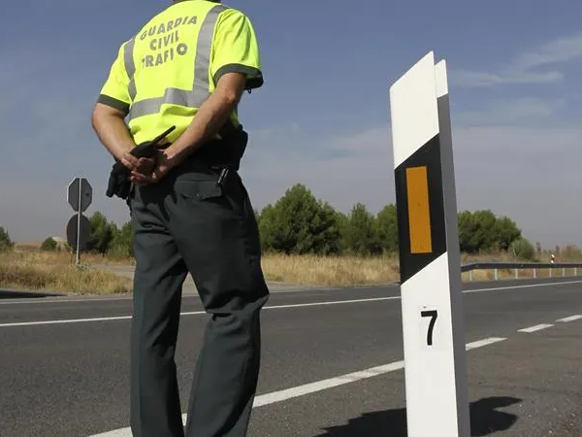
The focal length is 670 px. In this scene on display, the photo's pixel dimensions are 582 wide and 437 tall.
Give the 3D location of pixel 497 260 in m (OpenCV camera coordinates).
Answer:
(10.90, 2.24, 36.40)

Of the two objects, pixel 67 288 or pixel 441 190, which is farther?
pixel 67 288

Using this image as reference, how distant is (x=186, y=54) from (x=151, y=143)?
33 cm

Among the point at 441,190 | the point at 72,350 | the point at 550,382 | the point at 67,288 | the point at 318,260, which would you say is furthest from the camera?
the point at 318,260

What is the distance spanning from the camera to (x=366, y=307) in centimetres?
1096

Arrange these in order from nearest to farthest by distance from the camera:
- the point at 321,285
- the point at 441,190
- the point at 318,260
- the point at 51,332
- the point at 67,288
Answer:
the point at 441,190 → the point at 51,332 → the point at 67,288 → the point at 321,285 → the point at 318,260

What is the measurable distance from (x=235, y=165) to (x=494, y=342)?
16.9 ft

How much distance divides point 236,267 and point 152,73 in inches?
28.2

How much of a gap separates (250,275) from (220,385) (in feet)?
1.14

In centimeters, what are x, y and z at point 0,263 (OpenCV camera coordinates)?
(-670, 104, 1523)

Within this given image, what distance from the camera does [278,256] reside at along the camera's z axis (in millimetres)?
31235

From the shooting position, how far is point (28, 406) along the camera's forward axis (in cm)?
351

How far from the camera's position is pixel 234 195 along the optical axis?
209 cm

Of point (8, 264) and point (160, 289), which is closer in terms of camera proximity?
point (160, 289)

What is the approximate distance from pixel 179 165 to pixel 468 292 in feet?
48.8

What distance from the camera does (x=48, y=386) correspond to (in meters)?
4.04

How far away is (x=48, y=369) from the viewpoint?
4552 millimetres

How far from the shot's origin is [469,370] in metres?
4.92

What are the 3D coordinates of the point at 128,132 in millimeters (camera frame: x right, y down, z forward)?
(-553, -292, 2268)

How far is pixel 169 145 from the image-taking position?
2.09m

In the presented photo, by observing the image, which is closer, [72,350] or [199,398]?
[199,398]

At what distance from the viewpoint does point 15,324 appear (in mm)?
6850

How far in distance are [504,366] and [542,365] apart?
32cm
